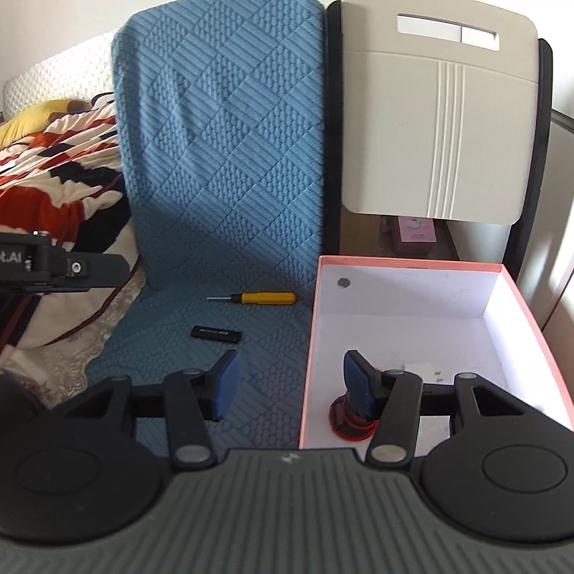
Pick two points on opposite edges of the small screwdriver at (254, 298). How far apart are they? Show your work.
True size ≈ 16.2 cm
Opposite edges: (206, 298), (296, 298)
Apparent size = 296 − 206 = 90 px
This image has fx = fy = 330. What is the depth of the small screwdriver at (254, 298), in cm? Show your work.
Depth = focal length × true size ÷ apparent size = 330 × 16.2 ÷ 90 = 59.4 cm
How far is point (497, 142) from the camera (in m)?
0.382
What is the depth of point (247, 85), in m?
0.407
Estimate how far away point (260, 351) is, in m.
0.491
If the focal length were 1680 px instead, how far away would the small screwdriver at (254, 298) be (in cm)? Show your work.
Depth = focal length × true size ÷ apparent size = 1680 × 16.2 ÷ 90 = 302.4 cm
